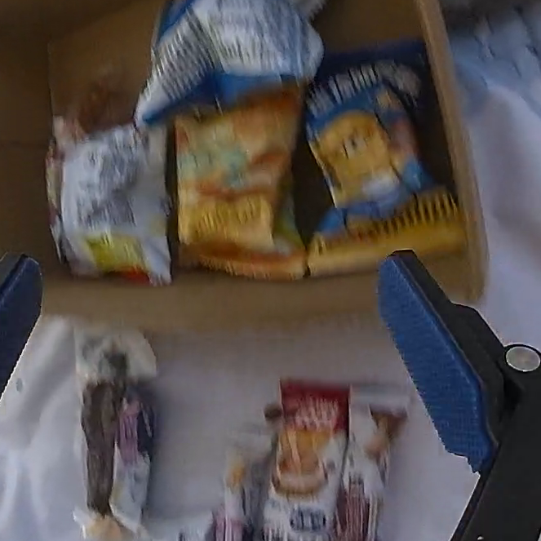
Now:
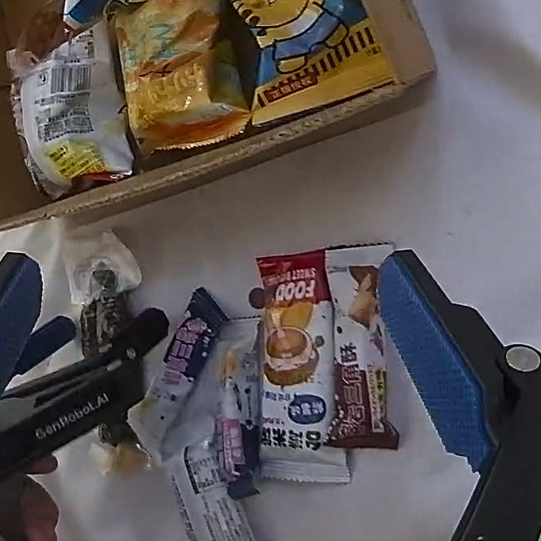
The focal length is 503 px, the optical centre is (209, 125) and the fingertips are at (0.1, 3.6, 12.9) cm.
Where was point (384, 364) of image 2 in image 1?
[383, 492]
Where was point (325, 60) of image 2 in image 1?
[388, 224]
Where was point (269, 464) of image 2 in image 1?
out of view
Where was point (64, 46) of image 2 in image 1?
[117, 130]
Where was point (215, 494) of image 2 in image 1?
out of view
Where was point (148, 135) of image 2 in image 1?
[195, 248]
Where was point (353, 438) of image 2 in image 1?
out of view
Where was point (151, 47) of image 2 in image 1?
[219, 170]
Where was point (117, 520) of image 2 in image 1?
out of view
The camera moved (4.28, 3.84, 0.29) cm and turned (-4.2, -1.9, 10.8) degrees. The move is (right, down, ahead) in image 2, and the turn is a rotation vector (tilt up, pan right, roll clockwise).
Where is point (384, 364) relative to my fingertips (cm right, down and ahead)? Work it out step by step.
In image 1: (383, 492)
Lens distortion: too large to triangulate
Depth by eye: about 17.7 cm
Right of the camera: about 7.0 cm
Down from the camera: about 9.6 cm
From the fingertips = (right, down, depth) - fingertips = (7.0, 9.6, 17.7) - (0.1, 3.6, 12.9) = (6.9, 6.0, 4.8) cm
Between the fingers? no
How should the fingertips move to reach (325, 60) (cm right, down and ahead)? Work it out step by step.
In image 1: (388, 224)
Lens distortion: too large to triangulate
Depth by eye: about 20.1 cm
Right of the camera = (x - centre x) * depth / focal length = (325 - 209) * 20.1 / 503 = 4.6 cm
Down from the camera = (y - centre y) * depth / focal length = (60 - 125) * 20.1 / 503 = -2.6 cm
From the fingertips = (right, down, depth) - fingertips = (4.6, -2.6, 20.1) - (0.1, 3.6, 12.9) = (4.5, -6.2, 7.2) cm
Between the fingers? no
